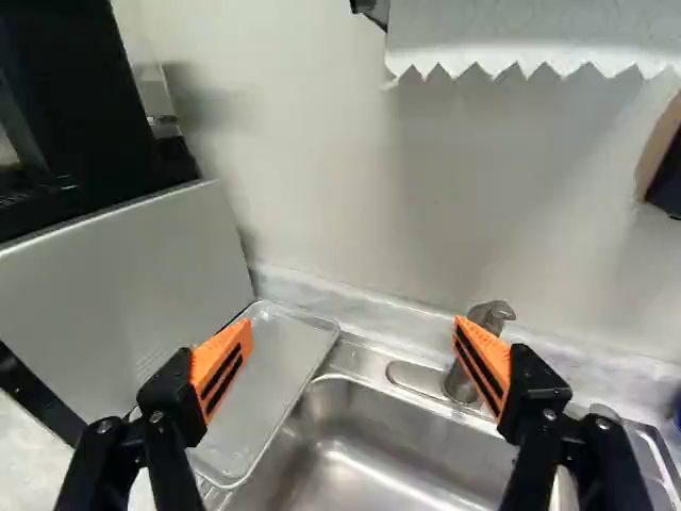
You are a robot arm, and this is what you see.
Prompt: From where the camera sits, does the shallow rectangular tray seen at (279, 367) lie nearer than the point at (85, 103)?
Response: nope

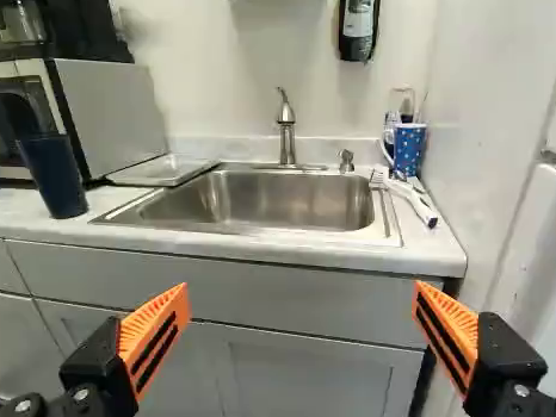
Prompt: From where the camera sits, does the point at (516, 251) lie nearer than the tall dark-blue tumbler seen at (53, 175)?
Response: yep

